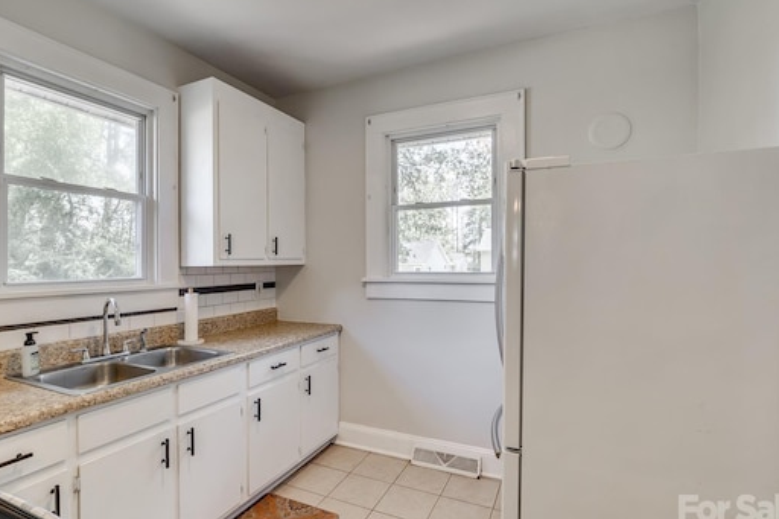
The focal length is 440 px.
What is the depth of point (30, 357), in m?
1.799
